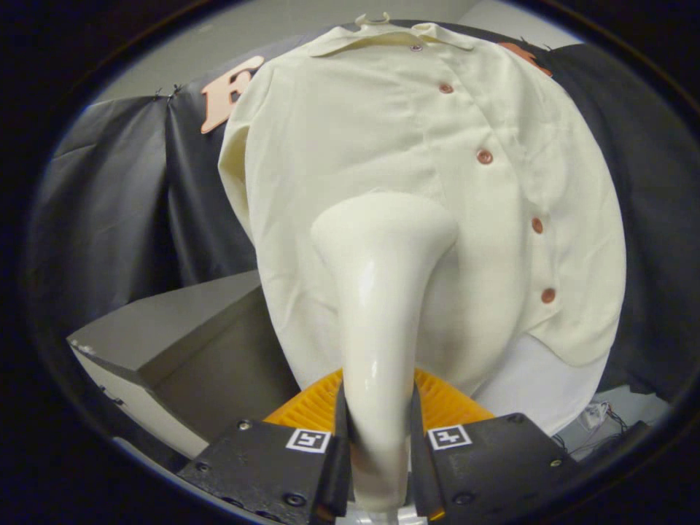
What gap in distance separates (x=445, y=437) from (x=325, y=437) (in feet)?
0.13

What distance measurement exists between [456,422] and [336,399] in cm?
5.5

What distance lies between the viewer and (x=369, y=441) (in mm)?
79

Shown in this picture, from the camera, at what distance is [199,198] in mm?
501

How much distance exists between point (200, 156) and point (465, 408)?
2.460 ft

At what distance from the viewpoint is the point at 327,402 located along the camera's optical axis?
92 mm

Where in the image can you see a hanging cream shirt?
(421, 183)

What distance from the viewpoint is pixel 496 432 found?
4.7cm

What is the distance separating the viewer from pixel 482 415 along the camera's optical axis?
0.07 meters

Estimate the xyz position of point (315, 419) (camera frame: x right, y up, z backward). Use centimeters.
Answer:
(-1.7, -7.3, -7.7)

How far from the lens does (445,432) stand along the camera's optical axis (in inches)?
2.17

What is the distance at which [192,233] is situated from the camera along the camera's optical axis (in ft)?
1.60

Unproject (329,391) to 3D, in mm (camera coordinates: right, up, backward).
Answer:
(-12, -73, -103)

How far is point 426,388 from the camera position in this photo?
0.10 m

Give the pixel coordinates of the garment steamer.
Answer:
[380,292]
